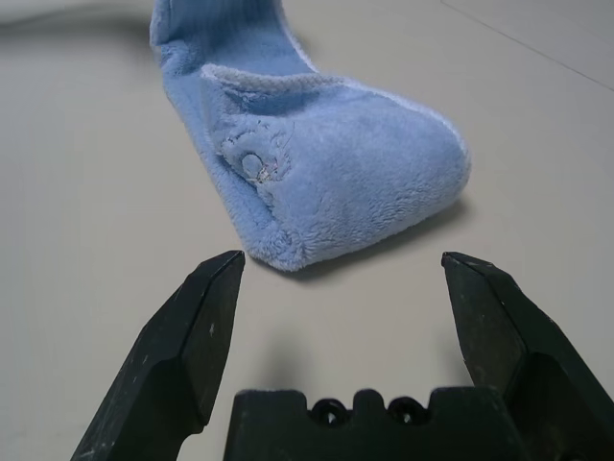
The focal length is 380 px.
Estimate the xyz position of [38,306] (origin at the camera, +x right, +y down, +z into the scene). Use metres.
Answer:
(-0.119, 0.034, 0.169)

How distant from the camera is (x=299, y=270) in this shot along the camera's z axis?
193mm

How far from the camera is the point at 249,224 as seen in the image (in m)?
0.201

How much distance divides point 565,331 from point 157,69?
13.45 inches

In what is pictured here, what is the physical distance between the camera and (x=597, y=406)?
65 mm

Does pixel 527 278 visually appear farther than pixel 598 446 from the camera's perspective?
Yes

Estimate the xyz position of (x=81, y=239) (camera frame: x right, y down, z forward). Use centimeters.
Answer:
(-11.5, 0.4, 19.6)

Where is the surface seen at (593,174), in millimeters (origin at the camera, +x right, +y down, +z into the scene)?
(210, -41, 270)

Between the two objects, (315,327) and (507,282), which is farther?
(315,327)

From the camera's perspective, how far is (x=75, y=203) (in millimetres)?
212

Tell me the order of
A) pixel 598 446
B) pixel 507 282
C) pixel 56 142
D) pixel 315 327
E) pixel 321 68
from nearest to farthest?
pixel 598 446 < pixel 507 282 < pixel 315 327 < pixel 56 142 < pixel 321 68

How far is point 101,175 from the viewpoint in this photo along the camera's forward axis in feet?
0.752

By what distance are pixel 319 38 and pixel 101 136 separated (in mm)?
240

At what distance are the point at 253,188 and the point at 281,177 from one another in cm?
3.7

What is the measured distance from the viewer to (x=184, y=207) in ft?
0.710

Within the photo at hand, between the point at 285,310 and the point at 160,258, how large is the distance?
69mm

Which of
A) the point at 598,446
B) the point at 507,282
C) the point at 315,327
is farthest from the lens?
the point at 315,327

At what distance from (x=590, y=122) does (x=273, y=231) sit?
0.305 metres

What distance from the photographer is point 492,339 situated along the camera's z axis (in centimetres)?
8.9

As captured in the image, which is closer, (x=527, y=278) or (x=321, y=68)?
(x=527, y=278)

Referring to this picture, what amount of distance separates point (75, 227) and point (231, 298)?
0.136 meters

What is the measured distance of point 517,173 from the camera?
26.3cm

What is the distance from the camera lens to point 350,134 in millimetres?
185
